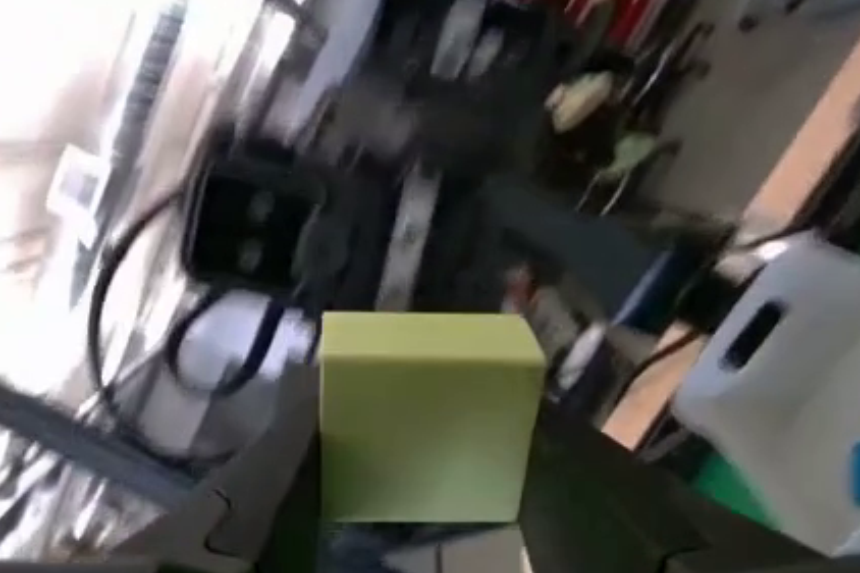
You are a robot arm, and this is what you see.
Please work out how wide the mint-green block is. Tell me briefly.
The true width of the mint-green block is 3.0 cm.

